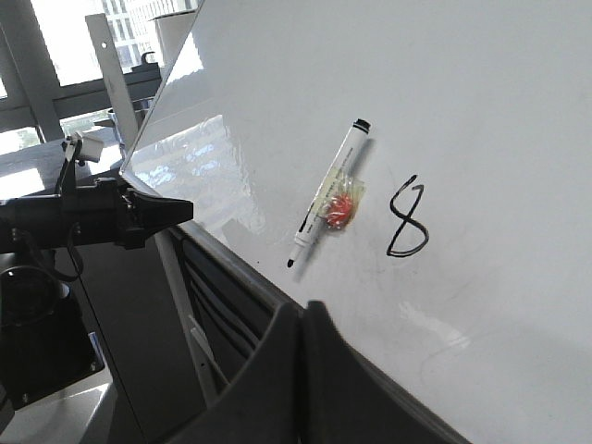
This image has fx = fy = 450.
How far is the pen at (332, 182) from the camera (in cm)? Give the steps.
Physical size ≈ 14.8 cm
Edge pixels: (289, 266), (364, 121)
Apparent size = √((364 − 289)² + (266 − 121)²) = 163 px
Distance = focal length × physical size ÷ apparent size = 450 × 14.8 ÷ 163 = 40.9 cm
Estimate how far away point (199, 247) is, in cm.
58.6
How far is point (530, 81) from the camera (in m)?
0.293
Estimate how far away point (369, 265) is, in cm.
34.9
